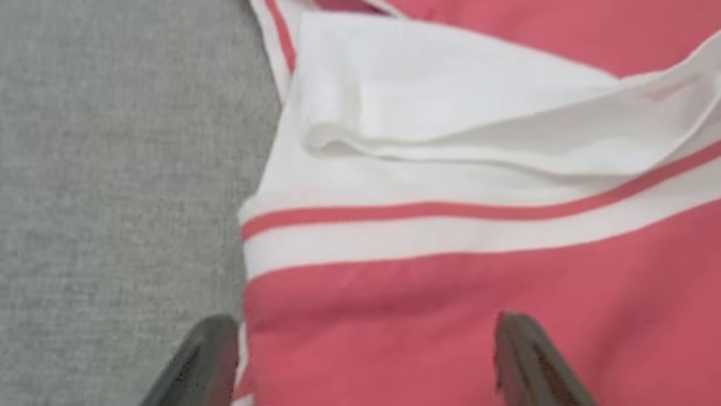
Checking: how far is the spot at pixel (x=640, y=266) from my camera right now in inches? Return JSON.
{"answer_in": 5.5}
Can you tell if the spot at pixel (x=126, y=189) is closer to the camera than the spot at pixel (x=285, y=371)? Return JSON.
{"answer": false}
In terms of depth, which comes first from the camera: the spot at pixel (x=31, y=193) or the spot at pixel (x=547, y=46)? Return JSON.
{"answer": "spot at pixel (x=31, y=193)"}
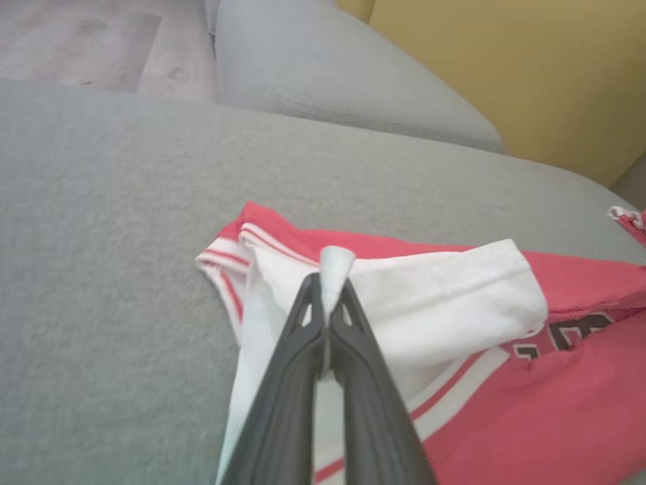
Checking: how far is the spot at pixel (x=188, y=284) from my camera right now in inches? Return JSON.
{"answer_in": 6.5}
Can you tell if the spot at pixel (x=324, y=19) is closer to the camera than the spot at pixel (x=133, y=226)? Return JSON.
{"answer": false}
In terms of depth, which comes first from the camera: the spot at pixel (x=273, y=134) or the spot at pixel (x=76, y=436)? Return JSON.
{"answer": "spot at pixel (x=76, y=436)"}
